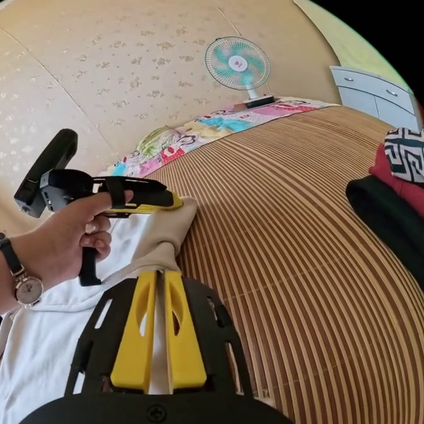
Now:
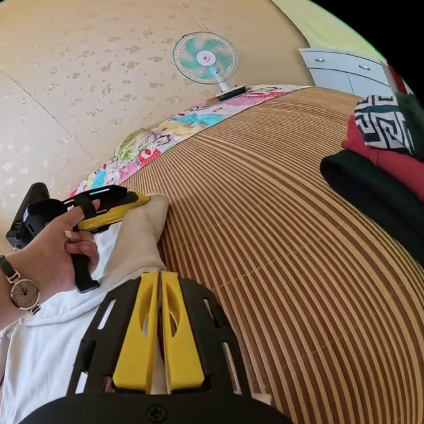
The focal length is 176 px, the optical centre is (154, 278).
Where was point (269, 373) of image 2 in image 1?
[281, 386]
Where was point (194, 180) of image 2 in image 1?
[219, 184]
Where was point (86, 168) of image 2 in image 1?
[105, 159]
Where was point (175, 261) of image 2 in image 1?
[195, 263]
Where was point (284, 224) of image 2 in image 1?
[307, 240]
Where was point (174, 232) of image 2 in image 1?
[196, 234]
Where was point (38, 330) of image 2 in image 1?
[43, 316]
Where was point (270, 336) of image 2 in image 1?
[285, 350]
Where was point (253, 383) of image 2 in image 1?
[263, 392]
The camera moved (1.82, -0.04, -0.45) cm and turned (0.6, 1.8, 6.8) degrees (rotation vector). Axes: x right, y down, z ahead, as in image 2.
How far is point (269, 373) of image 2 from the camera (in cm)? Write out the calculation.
In image 1: (281, 386)
Lens distortion: too large to triangulate
Estimated depth ≈ 12.3 cm
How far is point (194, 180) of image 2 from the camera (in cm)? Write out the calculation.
In image 1: (219, 184)
Lens distortion: too large to triangulate
Estimated depth ≈ 37.3 cm
